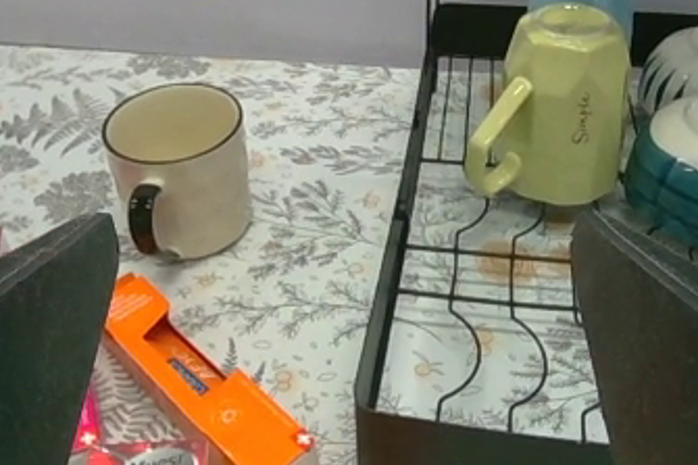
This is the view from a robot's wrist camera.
Answer with one object name: which is farther from the gripper's fingertips, the orange carton at (x=267, y=453) or the cream mug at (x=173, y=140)? the cream mug
Hey, the place where the black dish rack at (x=530, y=399) is: how would the orange carton at (x=267, y=453) have to move to get there, in the camera's left/right, up/down and forward/back? 135 millimeters right, 7 millimeters up and 55 millimeters forward
